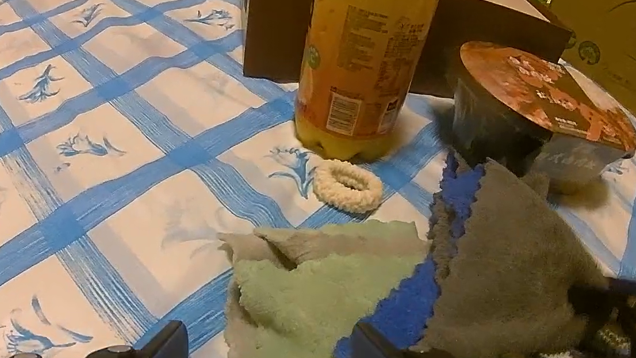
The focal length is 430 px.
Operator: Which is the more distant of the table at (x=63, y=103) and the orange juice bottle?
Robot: The table
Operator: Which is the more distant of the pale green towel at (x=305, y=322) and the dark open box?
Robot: The dark open box
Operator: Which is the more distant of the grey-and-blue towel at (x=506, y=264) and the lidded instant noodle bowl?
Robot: The lidded instant noodle bowl
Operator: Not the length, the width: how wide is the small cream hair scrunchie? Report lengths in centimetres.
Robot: 5.3 centimetres
